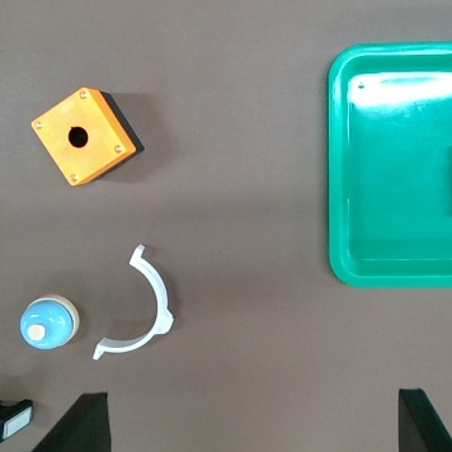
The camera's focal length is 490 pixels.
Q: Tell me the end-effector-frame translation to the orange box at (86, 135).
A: left 196 mm; up 108 mm; forward 371 mm
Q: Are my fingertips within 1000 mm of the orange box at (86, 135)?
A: yes
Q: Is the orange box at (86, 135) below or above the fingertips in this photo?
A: above
